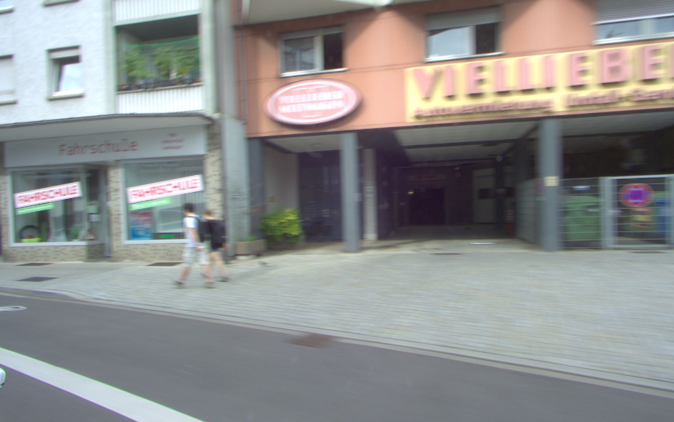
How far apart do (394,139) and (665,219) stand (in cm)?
810

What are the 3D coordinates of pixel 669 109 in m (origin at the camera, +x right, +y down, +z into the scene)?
(8.74, -2.56, 10.00)

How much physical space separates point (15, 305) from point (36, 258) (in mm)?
6569

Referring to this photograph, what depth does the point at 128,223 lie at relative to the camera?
481 inches

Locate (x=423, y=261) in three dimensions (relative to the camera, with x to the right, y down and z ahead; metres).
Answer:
(2.18, 1.23, 9.78)

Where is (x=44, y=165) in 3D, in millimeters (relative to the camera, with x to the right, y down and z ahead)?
(-9183, -1377, 12744)

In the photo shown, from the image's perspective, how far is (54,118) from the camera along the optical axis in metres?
12.7

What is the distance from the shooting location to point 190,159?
11601 mm

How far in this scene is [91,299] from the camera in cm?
789

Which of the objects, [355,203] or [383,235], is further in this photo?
[383,235]

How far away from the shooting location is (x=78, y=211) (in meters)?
13.5

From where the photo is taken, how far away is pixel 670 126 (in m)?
12.1

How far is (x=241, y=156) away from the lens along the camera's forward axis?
1232 cm

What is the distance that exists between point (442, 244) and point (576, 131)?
5.69 m

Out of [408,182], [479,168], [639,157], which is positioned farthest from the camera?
[408,182]

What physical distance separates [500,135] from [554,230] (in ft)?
13.5

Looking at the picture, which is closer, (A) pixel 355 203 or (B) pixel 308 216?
(A) pixel 355 203

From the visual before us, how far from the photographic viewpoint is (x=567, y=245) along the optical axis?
10678 mm

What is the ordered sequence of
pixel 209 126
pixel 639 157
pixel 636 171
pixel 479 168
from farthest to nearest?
pixel 479 168 → pixel 636 171 → pixel 639 157 → pixel 209 126

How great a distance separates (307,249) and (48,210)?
914 centimetres

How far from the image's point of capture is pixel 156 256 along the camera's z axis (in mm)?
11874

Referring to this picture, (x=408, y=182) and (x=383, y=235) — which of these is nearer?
(x=383, y=235)

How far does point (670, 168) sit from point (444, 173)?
13588 millimetres
